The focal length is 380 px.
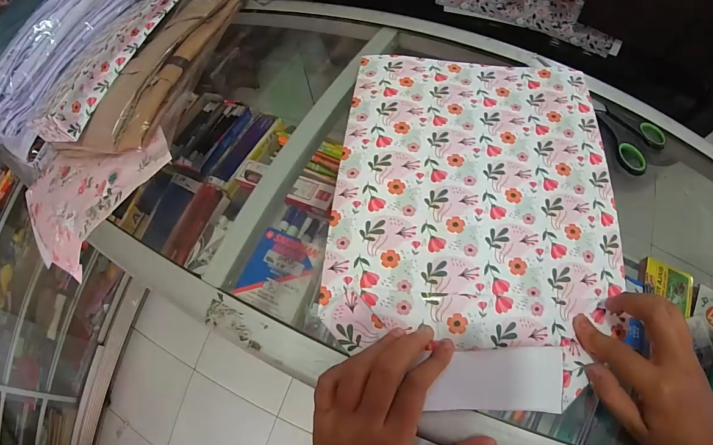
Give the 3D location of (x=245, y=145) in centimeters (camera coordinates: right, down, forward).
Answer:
(-18.5, -13.1, 59.9)

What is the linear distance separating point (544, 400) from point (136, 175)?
40.9cm

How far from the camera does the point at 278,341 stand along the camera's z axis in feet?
0.798

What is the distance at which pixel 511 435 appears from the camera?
7.60 inches

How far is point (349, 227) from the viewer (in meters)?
0.273

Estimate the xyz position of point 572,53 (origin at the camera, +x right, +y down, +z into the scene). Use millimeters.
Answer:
(966, -850, 1436)

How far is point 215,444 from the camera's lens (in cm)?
125.0

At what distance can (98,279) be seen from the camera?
1320 mm

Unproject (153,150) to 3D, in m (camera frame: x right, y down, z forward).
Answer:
(-0.213, -0.081, 0.346)

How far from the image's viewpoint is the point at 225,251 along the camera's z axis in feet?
0.947

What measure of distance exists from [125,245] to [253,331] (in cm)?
15.6

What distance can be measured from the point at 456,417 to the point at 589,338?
0.105 metres

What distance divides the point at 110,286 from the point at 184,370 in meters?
0.480

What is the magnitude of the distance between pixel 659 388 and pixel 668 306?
52mm

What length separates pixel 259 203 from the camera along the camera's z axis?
0.984 ft

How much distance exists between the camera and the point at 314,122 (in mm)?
334

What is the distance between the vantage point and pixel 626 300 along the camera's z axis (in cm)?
18.8

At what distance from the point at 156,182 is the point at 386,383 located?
562mm
